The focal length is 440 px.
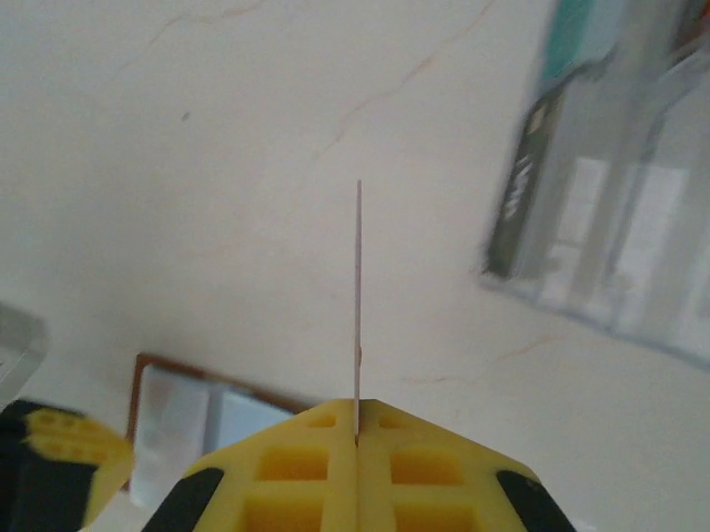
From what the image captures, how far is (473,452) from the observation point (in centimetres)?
6.8

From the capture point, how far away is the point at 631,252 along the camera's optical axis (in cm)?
21.4

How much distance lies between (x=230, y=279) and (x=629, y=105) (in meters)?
0.248

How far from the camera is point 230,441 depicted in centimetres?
28.1

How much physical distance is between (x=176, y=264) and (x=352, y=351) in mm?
142

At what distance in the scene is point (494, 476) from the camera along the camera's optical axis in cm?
6.2

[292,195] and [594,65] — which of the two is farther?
[292,195]

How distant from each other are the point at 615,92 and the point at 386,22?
0.131 meters

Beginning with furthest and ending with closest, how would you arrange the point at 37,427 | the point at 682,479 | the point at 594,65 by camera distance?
the point at 37,427 → the point at 682,479 → the point at 594,65

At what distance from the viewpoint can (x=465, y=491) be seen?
5.9 cm

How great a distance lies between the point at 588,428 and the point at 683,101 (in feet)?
0.543

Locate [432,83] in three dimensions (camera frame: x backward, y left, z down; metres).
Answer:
(-0.246, -0.045, -0.103)

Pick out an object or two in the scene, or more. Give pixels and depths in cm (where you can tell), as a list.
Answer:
- dark card [521,188]: 21.2 cm
- credit card [357,288]
- clear plastic tray [632,222]
- teal card [579,33]: 18.3 cm
- card holder [190,416]: 29.1 cm

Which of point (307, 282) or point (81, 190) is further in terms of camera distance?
point (81, 190)

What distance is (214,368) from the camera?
297 millimetres

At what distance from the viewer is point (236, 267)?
0.953 ft

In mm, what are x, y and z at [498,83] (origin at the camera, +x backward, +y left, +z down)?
(-234, -79, -99)

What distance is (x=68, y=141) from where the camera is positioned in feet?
1.123
